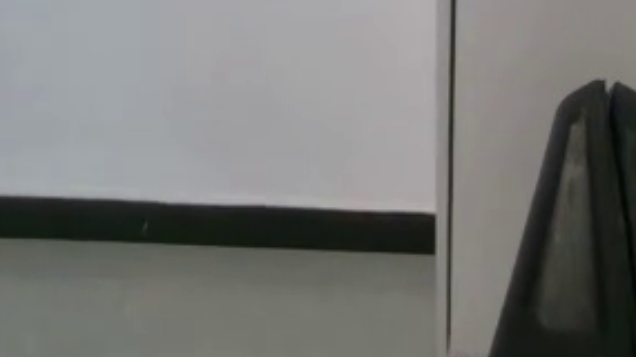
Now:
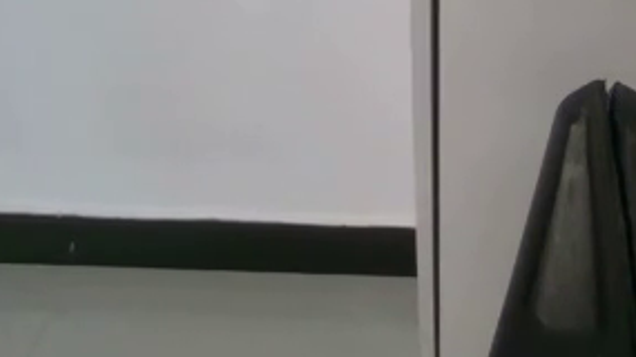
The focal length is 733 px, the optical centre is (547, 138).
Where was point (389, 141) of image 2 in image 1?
[409, 142]
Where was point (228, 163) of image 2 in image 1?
[278, 159]
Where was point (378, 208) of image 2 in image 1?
[403, 195]
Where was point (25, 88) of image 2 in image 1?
[120, 98]
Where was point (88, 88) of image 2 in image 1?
[170, 98]
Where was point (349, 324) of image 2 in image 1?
[374, 290]
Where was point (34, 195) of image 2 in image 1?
[119, 184]
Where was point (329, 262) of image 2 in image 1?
[357, 240]
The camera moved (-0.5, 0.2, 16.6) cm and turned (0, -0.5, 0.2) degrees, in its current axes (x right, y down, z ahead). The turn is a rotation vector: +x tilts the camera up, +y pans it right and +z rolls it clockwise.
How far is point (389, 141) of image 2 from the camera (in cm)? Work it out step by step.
Match in image 1: (409, 142)
Lens distortion: small
Corrected for the turn = (409, 142) rotated by (0, 0.5, -0.2) degrees = (416, 142)
Parallax in x = 416 - 389 = 27 px
Pixels from centre = 416 - 547 = -131 px
Depth = (focal length * move right - pixels from centre * move ahead) / parallax = (733 * (-0.5) - (-131) * 16.6) / 27 = (-366.5 - (-2174.6)) / 27 = 1808.1 / 27 = 67.0 cm
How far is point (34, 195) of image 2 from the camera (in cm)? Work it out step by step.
Match in image 1: (119, 184)
Lens distortion: small
Corrected for the turn = (119, 184) rotated by (0, 0.5, -0.2) degrees = (128, 185)
Parallax in x = 128 - 34 = 94 px
Pixels from centre = 128 - 547 = -419 px
Depth = (focal length * move right - pixels from centre * move ahead) / parallax = (733 * (-0.5) - (-419) * 16.6) / 94 = (-366.5 - (-6955.4)) / 94 = 6588.9 / 94 = 70.1 cm
